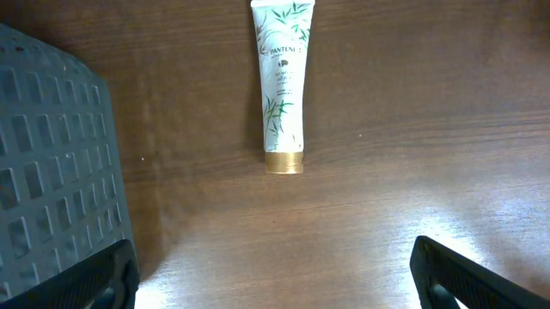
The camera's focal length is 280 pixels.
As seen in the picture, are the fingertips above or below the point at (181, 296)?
above

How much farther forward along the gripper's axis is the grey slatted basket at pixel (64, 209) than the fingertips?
126 mm

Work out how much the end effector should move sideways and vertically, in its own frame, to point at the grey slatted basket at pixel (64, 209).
left 186 mm; down 78 mm

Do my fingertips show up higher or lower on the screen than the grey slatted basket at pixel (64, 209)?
lower

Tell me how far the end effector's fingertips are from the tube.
309 mm

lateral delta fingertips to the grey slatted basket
left 186 mm

